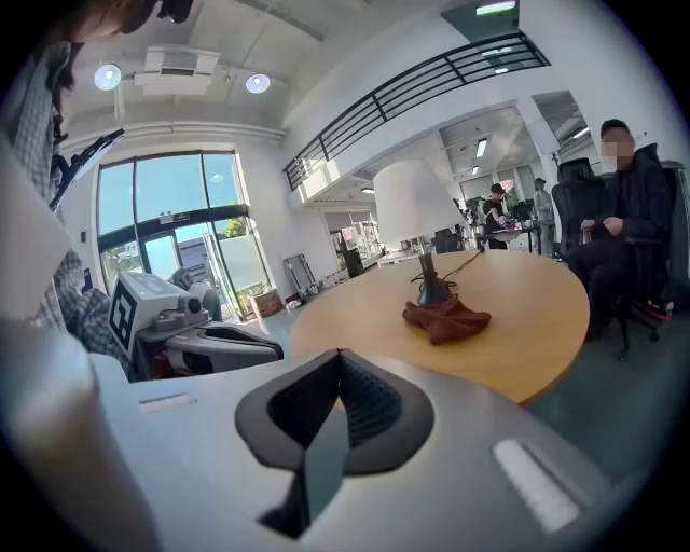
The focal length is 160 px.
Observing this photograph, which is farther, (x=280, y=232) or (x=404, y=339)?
(x=280, y=232)

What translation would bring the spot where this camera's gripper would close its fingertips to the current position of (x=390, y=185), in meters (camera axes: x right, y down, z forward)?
(0.111, -0.236, 0.209)

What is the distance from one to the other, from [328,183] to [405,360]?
11.947 feet

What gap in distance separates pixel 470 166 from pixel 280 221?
5.41 metres

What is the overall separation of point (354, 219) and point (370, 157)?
3.14 metres

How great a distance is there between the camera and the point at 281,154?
393.4 centimetres

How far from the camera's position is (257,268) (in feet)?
11.82

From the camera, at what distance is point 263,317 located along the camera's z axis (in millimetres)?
3170

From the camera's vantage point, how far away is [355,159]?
2.68 meters

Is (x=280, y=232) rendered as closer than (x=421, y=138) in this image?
No

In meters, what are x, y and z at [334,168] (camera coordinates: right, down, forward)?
(-0.150, -2.121, 3.012)

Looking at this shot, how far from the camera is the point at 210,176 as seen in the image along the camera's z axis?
9.404 ft

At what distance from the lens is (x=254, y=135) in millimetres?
3223

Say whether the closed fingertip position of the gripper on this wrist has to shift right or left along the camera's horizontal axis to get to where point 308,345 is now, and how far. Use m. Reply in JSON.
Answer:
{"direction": "left", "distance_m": 0.078}

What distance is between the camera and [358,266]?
493.8 centimetres

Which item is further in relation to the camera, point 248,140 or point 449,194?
point 248,140

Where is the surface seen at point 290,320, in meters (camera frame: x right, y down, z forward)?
(-0.904, 0.856, 2.722)

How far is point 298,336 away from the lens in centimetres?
45.7

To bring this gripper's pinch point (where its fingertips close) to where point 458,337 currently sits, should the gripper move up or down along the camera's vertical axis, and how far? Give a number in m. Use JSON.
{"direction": "down", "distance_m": 0.065}

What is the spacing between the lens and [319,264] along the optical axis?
4.53 meters

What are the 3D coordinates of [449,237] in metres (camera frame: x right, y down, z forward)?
(1.944, -0.624, 2.619)

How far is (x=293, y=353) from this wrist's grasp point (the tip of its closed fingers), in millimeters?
328

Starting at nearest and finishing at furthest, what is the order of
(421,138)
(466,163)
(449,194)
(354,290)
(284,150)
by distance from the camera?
(449,194), (354,290), (421,138), (466,163), (284,150)

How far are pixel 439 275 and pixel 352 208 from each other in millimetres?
5407

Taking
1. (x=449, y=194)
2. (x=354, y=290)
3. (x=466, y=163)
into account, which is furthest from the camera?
(x=466, y=163)

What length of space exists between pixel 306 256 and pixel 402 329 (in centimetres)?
410.9

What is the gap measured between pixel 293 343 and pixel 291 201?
4325 millimetres
